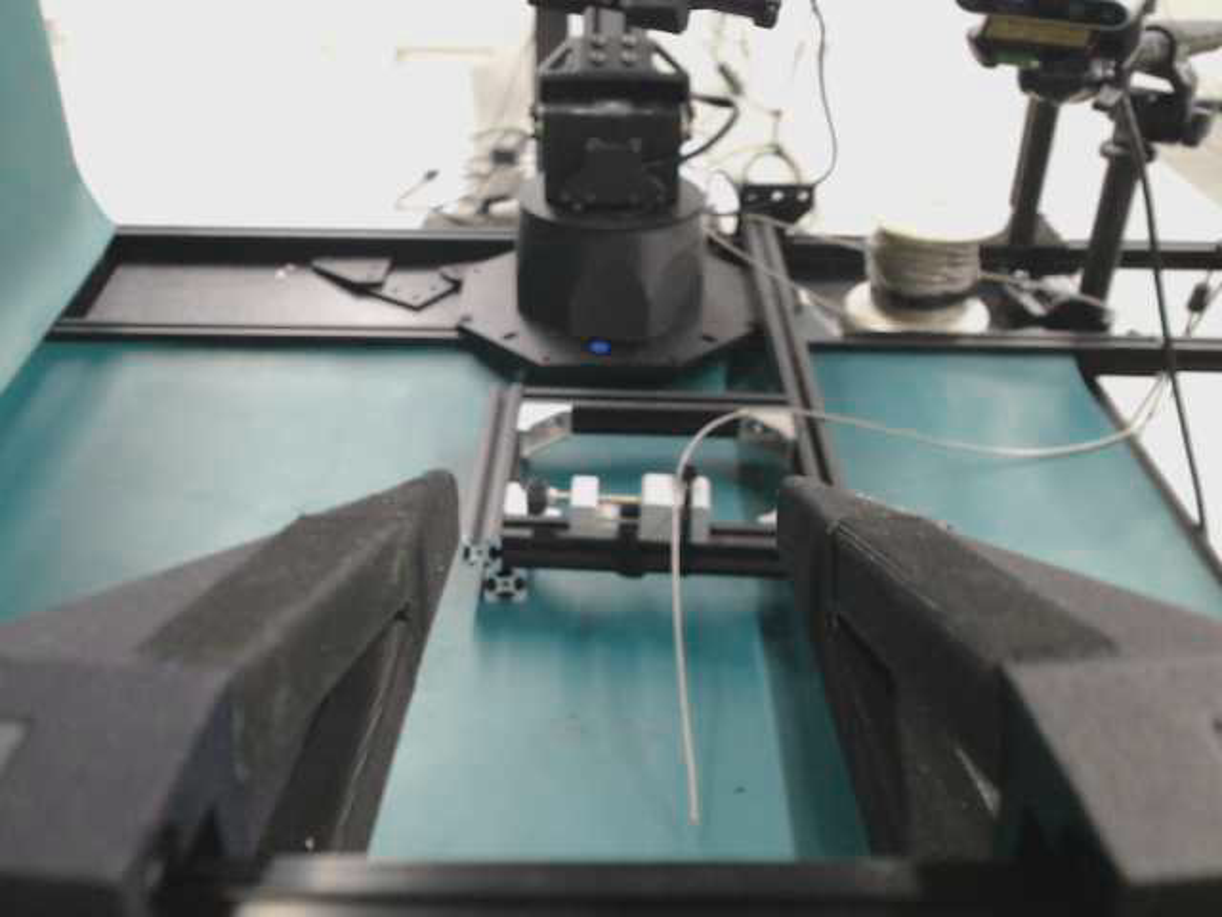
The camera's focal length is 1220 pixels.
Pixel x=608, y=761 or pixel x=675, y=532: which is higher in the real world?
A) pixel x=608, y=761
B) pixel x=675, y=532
B) pixel x=675, y=532
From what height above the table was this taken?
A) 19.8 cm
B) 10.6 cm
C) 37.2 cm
C) 37.2 cm
